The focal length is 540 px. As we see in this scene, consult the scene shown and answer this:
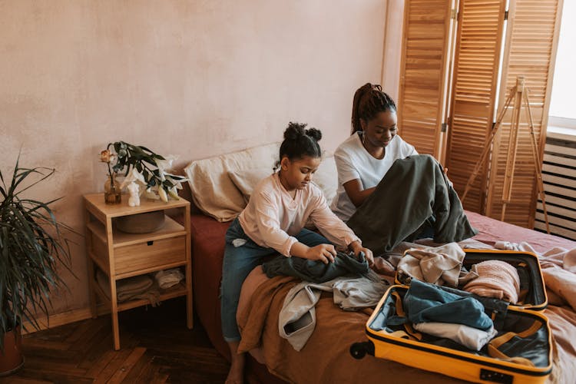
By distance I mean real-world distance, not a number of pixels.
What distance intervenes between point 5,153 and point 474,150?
8.84 feet

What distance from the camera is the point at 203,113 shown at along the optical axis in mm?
2805

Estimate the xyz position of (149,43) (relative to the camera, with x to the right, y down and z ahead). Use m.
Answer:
(-0.66, -0.71, 2.57)

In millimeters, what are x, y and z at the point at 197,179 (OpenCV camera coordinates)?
(-459, -64, 2725)

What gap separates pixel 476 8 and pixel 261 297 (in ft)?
8.00

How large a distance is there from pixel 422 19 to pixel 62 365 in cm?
272

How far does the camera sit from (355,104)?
2533 mm

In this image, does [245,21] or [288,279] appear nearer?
[288,279]

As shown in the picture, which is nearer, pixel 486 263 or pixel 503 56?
pixel 486 263

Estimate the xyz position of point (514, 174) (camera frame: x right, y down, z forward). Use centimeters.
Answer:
(142, -11, 336)

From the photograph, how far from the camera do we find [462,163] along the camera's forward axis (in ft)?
11.7

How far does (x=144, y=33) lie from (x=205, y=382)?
1608 mm

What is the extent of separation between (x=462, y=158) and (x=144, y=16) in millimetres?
2183

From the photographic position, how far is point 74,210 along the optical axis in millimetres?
2525

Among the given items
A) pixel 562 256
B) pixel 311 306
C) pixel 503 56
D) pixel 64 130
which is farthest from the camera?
pixel 503 56

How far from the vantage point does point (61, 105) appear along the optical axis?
94.6 inches

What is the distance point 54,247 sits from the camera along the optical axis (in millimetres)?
2252

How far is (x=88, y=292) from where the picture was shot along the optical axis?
2.63 m

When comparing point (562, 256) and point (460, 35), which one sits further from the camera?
point (460, 35)

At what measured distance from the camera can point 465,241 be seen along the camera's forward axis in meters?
2.28

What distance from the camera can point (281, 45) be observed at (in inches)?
119

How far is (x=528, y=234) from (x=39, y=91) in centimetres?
227

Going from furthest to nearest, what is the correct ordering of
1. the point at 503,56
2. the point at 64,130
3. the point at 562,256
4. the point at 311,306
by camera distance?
1. the point at 503,56
2. the point at 64,130
3. the point at 562,256
4. the point at 311,306
